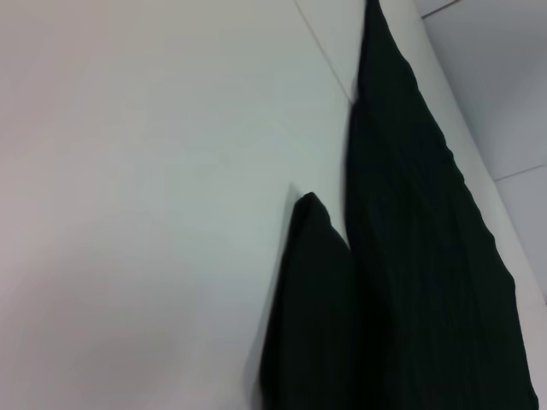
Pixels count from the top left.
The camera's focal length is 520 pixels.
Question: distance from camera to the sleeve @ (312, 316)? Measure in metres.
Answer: Estimated at 0.252 m.

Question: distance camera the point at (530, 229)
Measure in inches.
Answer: I'd say 44.1 in.

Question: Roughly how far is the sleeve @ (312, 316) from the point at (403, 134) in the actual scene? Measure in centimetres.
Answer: I'd say 31.2 cm.

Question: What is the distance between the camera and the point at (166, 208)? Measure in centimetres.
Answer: 18.7 cm from the camera.

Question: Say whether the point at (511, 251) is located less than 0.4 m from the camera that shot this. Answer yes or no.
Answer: No

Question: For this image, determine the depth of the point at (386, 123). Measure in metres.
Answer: That's 0.475 m.

